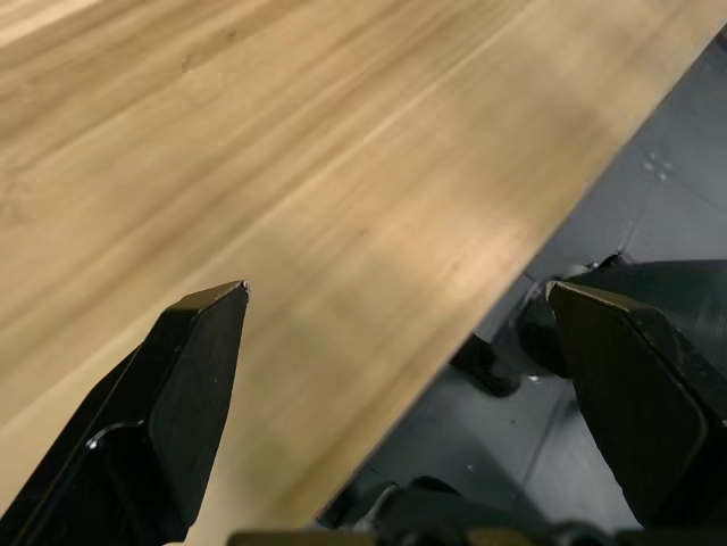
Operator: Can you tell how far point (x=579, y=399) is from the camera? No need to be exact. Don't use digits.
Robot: Nine centimetres.
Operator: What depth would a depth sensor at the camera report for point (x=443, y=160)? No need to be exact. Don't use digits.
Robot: Twenty-two centimetres.
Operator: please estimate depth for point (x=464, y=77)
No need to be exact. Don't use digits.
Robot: Twenty-four centimetres.
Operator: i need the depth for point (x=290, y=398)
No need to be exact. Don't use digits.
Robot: Sixteen centimetres.
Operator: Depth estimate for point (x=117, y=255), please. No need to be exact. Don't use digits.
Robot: Seventeen centimetres.
